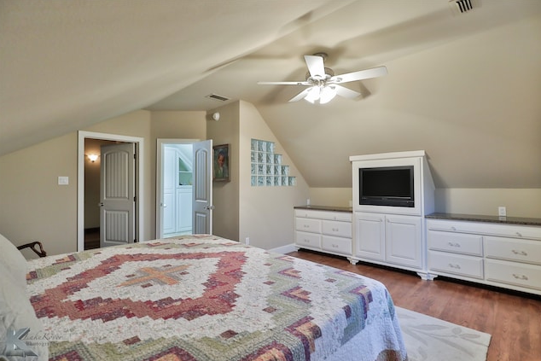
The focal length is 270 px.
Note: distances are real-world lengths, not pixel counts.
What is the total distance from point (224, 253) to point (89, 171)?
6.00 m

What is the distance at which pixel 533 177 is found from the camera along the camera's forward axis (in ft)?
10.5

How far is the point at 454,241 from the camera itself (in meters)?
3.34

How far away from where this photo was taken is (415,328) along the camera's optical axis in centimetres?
230

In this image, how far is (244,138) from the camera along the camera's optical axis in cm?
420

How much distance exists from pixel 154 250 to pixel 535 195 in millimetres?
4384

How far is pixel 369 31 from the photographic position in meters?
2.25

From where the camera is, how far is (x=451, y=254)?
335 cm

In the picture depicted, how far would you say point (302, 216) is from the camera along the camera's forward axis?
4.92 m

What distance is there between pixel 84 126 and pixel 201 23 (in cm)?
318

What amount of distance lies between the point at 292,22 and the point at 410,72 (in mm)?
1686

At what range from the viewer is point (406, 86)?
304cm

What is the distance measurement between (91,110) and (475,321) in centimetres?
394

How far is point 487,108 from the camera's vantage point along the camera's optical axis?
284cm

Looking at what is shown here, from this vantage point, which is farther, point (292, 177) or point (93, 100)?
point (292, 177)

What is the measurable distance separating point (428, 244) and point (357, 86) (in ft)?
7.39

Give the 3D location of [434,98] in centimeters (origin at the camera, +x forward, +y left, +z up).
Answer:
(301, -184, 92)

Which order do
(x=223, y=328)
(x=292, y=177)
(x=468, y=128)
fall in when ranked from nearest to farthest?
(x=223, y=328), (x=468, y=128), (x=292, y=177)

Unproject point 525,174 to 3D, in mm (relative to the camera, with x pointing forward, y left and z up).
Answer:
(3228, -3060, 71)

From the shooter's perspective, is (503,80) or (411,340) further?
(503,80)

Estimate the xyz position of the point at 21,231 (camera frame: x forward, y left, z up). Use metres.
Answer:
(3.23, 2.99, -0.62)

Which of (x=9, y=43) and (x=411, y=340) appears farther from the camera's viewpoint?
(x=411, y=340)

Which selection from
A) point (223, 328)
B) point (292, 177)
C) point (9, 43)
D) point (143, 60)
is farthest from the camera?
point (292, 177)
